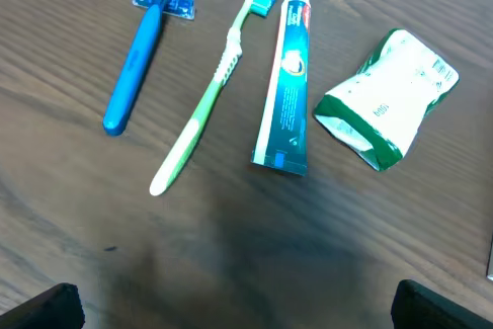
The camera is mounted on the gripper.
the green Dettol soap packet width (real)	2 inches
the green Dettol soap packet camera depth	7 inches
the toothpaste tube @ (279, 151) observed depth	8 inches
